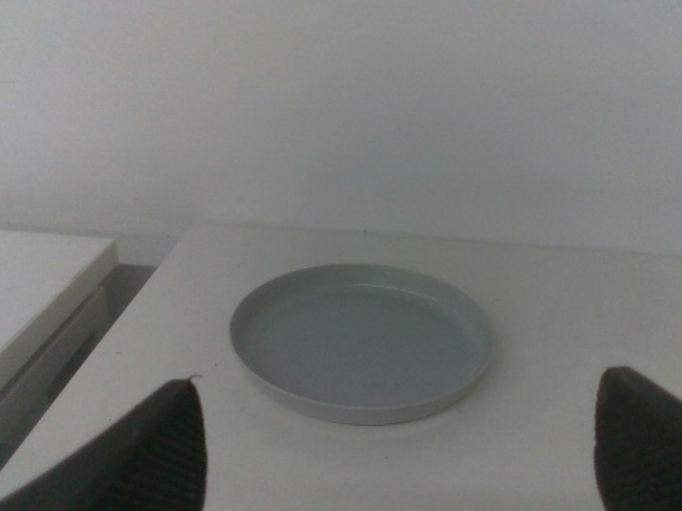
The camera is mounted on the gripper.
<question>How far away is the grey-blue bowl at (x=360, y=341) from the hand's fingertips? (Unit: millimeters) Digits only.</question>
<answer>344</answer>
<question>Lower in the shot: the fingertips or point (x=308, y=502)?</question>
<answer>point (x=308, y=502)</answer>
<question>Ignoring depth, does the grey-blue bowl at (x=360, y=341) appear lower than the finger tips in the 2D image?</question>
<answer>no</answer>
